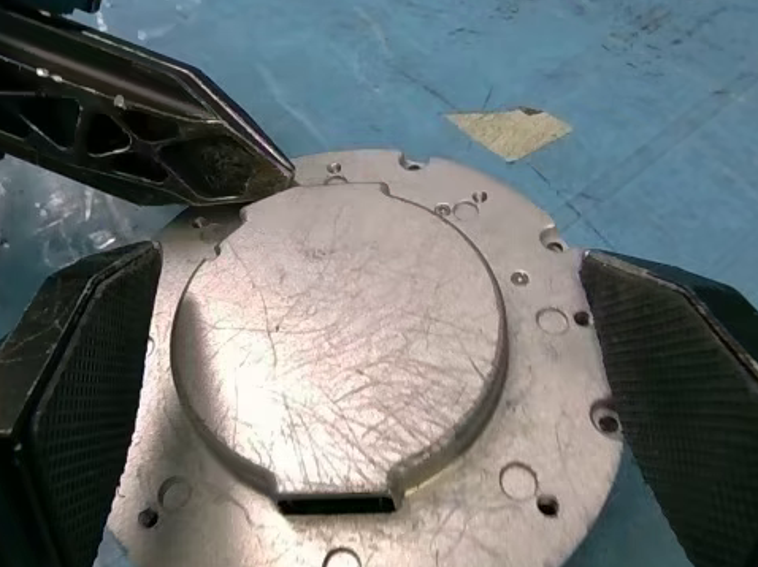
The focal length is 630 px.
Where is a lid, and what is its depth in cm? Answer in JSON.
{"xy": [343, 336], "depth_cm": 9.9}
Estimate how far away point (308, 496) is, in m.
0.08
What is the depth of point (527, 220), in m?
0.12
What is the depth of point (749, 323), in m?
0.07
